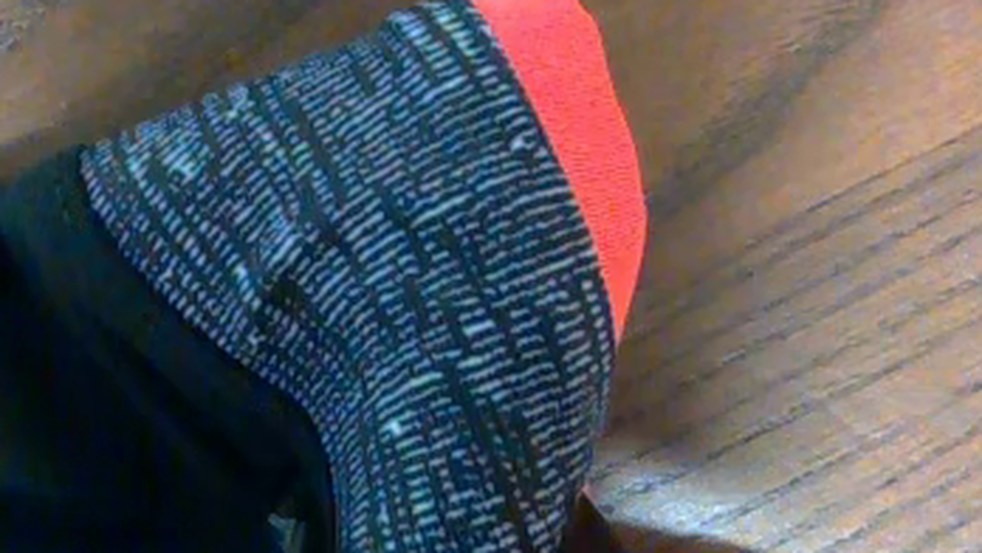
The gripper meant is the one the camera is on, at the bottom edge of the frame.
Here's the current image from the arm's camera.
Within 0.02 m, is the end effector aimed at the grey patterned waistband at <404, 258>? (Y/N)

N

